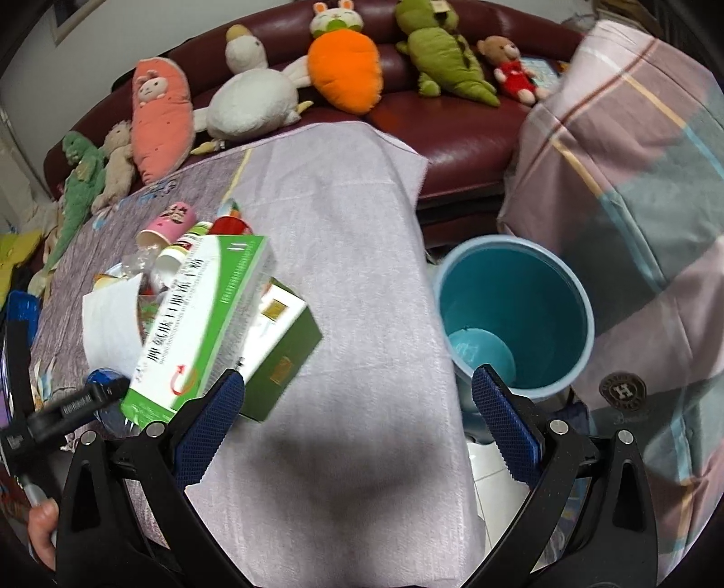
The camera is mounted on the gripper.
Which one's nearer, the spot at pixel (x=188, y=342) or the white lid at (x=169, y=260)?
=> the spot at pixel (x=188, y=342)
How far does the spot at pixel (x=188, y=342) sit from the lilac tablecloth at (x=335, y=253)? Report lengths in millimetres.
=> around 187 mm
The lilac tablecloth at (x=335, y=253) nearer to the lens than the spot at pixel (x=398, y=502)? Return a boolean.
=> false
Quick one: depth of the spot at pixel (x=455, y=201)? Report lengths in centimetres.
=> around 61.2 cm
